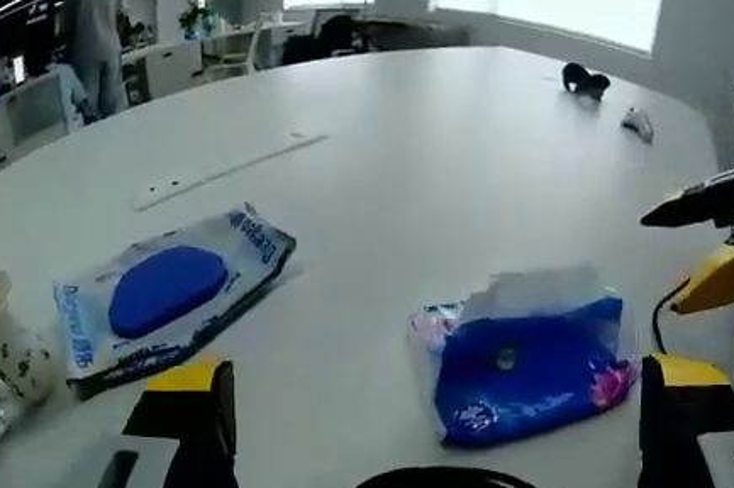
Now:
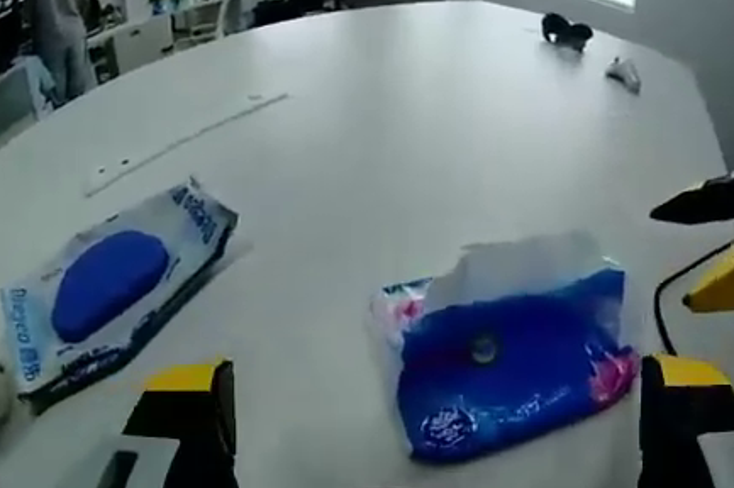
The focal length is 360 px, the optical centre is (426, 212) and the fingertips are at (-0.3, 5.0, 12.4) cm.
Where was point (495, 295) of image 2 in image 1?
[518, 314]
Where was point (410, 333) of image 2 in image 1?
[451, 336]
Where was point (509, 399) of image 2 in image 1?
[525, 399]
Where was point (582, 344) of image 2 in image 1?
[586, 360]
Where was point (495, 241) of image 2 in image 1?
[519, 271]
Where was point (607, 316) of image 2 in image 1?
[609, 337]
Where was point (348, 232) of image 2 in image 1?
[390, 261]
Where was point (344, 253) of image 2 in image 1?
[387, 278]
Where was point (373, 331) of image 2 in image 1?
[414, 340]
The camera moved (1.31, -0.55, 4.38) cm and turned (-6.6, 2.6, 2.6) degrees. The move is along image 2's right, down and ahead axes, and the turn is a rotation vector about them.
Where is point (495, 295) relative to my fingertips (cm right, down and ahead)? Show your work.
Same point in image 1: (518, 314)
Lens distortion: too large to triangulate
Estimated depth ≈ 16.4 cm
Right of the camera = (x − centre x) × depth ÷ focal length = (495 − 426) × 16.4 ÷ 360 = 3.1 cm
Down from the camera = (y − centre y) × depth ÷ focal length = (295 − 212) × 16.4 ÷ 360 = 3.8 cm
From the fingertips = (right, down, depth) − fingertips = (3.1, 3.8, 16.4) − (-0.3, 5.0, 12.4) = (3.4, -1.2, 4.0) cm
Is that point where the fingertips would close? no
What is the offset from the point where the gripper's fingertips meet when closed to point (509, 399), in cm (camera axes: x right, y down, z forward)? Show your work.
Same point in image 1: (525, 399)
Lens distortion: too large to triangulate
Estimated depth ≈ 15.0 cm
Right of the camera ≈ 3.9 cm
Down from the camera ≈ 8.8 cm
From the fingertips = (right, down, depth) − fingertips = (3.9, 8.8, 15.0) − (-0.3, 5.0, 12.4) = (4.2, 3.8, 2.6) cm
Is that point where the fingertips would close? no
